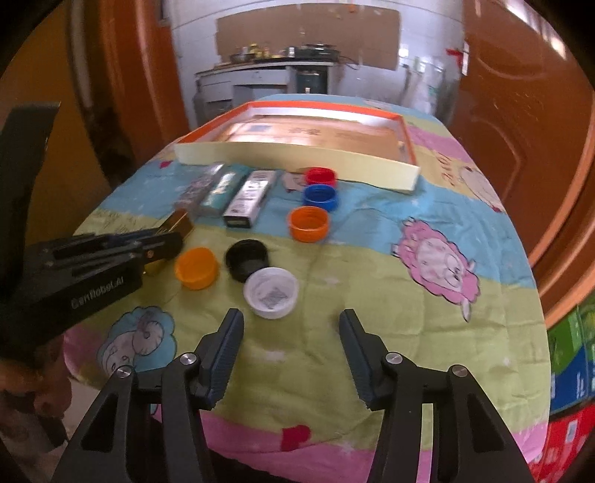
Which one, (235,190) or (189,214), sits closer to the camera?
(189,214)

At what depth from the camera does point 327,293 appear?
14.2 centimetres

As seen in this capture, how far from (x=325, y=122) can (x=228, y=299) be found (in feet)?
1.125

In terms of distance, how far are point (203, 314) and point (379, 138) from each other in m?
0.325

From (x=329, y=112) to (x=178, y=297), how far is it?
39.6cm

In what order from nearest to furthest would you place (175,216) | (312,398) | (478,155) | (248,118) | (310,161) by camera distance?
(312,398) → (175,216) → (310,161) → (248,118) → (478,155)

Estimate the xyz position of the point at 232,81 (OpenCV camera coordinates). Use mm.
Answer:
(-514, -1449, 1477)

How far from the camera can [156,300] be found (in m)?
0.142

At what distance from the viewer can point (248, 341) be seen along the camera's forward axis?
0.123 metres

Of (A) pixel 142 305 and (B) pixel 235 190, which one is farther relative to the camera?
(B) pixel 235 190

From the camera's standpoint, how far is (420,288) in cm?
14.0

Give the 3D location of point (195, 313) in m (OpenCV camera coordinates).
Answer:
(-0.063, 0.038, 0.135)

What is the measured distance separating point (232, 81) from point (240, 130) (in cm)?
175.2

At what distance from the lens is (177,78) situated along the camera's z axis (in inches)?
11.51

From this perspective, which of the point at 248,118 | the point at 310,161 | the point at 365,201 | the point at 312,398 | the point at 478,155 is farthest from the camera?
the point at 478,155

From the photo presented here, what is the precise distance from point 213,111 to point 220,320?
90.42 inches

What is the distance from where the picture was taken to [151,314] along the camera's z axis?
0.134 meters

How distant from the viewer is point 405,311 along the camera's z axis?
0.130m

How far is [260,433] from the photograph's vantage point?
88 mm

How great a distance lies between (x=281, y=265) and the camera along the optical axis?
0.517 feet

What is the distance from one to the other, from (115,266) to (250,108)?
438 millimetres

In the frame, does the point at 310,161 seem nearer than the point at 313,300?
No

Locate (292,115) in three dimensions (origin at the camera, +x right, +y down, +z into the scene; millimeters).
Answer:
(-3, -270, 387)
